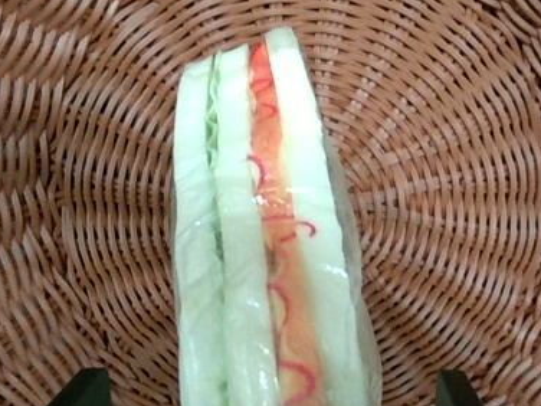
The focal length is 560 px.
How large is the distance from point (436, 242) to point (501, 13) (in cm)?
9.8

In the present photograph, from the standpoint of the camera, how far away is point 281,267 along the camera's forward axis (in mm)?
154

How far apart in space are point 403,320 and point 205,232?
118 mm

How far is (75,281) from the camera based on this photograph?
0.256 metres

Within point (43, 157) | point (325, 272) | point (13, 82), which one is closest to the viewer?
point (325, 272)

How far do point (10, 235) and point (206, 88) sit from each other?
107 millimetres

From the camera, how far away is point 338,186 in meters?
0.177

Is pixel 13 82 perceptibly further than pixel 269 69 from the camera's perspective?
Yes

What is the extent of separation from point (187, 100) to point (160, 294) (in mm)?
95

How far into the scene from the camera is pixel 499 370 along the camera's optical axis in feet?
0.786

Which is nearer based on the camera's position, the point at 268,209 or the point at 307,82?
the point at 268,209

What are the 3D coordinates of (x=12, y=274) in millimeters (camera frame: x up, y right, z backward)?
(-29, -105, -238)

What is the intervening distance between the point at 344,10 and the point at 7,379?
0.651 feet

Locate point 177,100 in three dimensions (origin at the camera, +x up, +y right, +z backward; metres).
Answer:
(0.037, -0.033, -0.203)

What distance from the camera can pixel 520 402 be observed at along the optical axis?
0.738 ft

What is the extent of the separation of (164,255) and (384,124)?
111mm

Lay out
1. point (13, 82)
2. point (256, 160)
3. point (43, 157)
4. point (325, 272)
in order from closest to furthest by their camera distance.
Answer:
point (325, 272) → point (256, 160) → point (13, 82) → point (43, 157)

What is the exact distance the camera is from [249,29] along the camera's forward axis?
228 millimetres

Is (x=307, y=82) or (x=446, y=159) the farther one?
(x=446, y=159)

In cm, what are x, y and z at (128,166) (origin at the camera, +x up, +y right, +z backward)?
(1.6, -5.9, -24.2)

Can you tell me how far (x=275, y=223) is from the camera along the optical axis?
16.1 cm

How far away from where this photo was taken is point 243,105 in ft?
0.615

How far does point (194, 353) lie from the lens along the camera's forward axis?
0.483ft
